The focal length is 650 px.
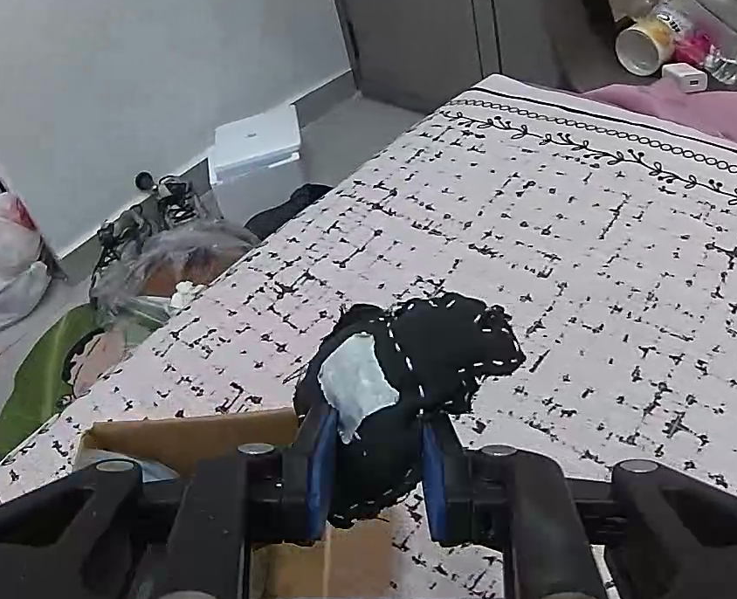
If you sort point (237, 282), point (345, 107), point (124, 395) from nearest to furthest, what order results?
point (124, 395) < point (237, 282) < point (345, 107)

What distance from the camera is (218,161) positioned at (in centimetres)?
133.5

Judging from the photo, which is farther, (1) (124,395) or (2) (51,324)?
(2) (51,324)

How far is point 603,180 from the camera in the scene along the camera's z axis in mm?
503

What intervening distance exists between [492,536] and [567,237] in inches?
16.26

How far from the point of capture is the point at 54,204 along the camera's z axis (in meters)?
1.32

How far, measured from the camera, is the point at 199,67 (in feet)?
4.63

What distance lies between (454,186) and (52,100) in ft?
3.51

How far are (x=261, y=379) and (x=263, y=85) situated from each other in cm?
125.2

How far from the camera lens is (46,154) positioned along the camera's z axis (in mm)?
1271

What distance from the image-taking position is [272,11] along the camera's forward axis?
1463 mm

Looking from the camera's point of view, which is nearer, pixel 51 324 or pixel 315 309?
pixel 315 309

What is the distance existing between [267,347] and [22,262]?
1065mm

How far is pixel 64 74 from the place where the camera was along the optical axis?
48.18 inches

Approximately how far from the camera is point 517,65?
1285 millimetres

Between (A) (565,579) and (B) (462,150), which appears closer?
(A) (565,579)

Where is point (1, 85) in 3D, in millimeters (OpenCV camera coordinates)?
(-775, -439, 1158)

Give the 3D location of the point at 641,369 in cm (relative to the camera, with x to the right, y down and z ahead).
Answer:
(17.0, 4.5, 38.1)

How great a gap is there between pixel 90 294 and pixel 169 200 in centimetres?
26.1

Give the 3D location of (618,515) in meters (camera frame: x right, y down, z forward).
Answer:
(0.036, 0.032, 0.086)

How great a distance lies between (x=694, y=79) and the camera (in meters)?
0.64

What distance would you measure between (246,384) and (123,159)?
1111mm

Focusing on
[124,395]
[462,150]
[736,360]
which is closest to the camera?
[736,360]
